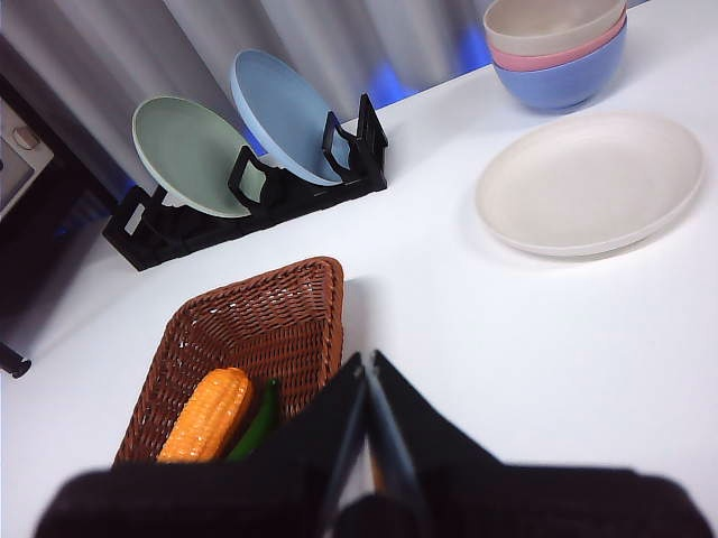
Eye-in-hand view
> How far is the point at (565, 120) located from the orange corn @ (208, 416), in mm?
464 mm
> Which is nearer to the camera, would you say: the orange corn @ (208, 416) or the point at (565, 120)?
the orange corn @ (208, 416)
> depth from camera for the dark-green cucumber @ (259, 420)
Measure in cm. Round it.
41 cm
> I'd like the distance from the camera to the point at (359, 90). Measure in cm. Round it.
81 cm
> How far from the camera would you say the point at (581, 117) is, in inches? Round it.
21 in
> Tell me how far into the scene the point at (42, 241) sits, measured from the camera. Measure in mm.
762 mm
